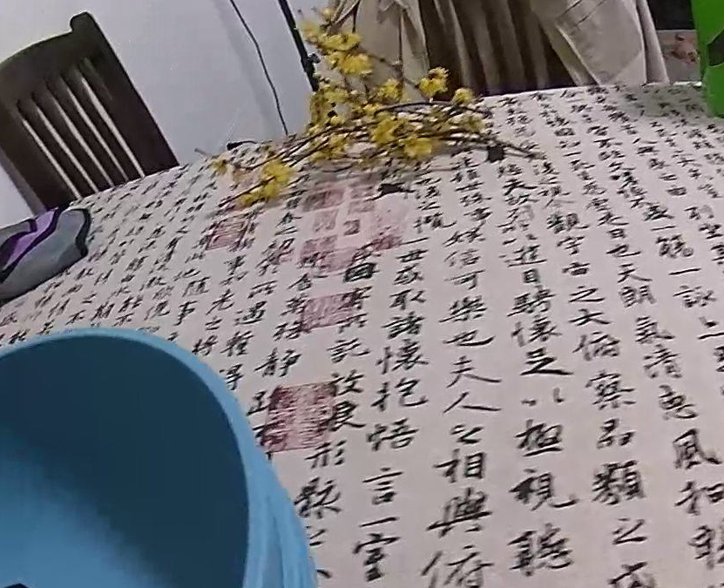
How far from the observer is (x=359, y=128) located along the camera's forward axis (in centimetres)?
58.5

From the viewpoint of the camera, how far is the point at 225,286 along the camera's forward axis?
482 mm

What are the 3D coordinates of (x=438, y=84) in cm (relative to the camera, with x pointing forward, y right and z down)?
(54.3, 7.0, -18.5)

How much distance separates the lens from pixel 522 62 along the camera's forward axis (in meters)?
1.246

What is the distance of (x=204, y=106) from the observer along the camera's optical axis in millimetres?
1653

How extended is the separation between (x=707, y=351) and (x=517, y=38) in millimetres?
1070

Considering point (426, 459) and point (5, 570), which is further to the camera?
point (426, 459)

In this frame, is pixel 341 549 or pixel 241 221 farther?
pixel 241 221

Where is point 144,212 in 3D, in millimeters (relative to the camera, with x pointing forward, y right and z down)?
(682, -233, -97)

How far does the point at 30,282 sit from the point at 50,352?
52.8cm

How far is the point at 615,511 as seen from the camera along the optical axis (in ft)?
0.808

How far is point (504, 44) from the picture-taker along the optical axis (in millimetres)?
1237

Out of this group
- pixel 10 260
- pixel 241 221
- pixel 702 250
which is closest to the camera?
pixel 702 250

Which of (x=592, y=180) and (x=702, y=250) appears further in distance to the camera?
(x=592, y=180)

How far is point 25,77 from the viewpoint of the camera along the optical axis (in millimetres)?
923

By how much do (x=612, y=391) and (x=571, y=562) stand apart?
3.93 inches

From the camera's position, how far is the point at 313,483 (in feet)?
0.978

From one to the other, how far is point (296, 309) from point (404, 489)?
17.7 centimetres

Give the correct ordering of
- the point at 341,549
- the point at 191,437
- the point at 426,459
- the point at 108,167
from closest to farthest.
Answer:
the point at 191,437 → the point at 341,549 → the point at 426,459 → the point at 108,167

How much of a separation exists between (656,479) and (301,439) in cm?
17.6

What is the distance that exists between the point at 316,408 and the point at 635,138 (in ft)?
1.313

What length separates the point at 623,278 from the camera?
1.236 feet

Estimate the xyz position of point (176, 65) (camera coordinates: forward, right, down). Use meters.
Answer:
(1.536, -0.437, -0.601)
